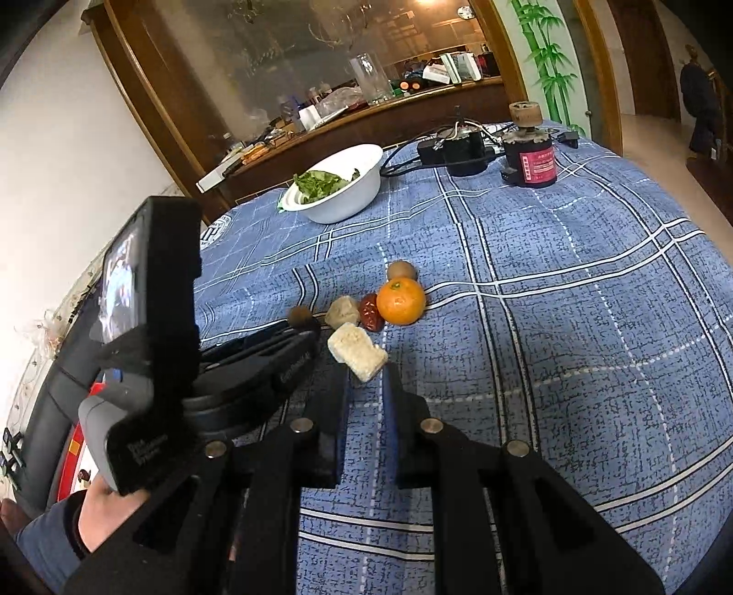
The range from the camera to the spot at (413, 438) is 0.072 m.
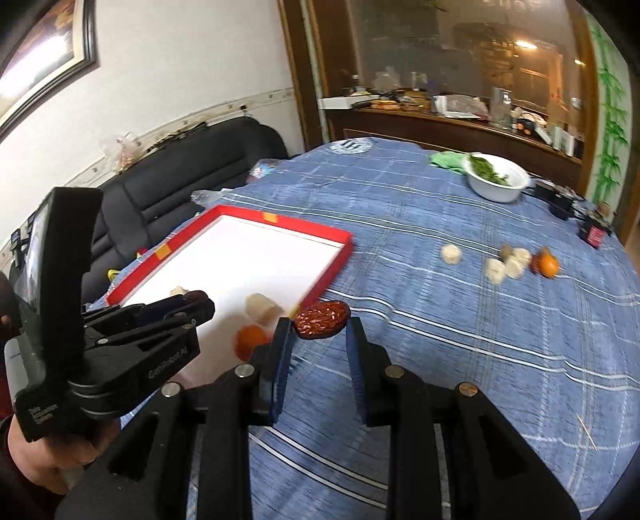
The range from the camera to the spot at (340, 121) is 1.043 m.
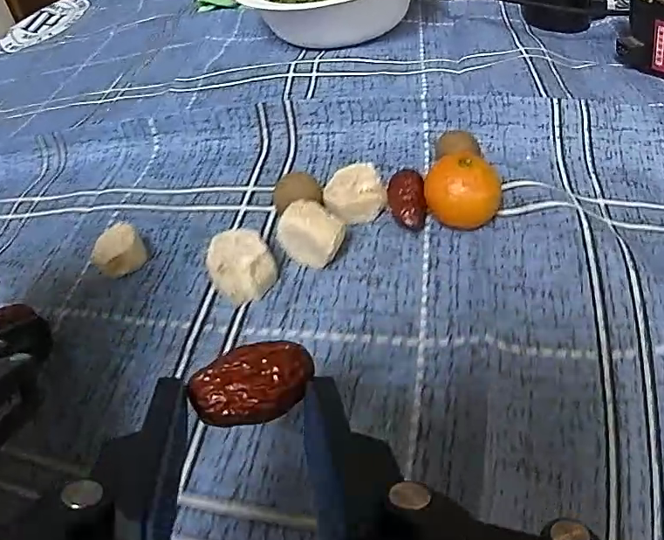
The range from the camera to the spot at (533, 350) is 0.170 m.
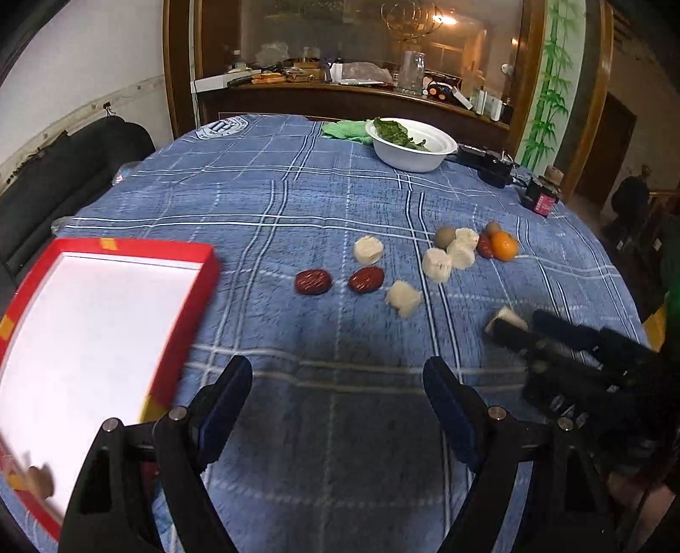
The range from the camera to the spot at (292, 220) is 0.248 m.
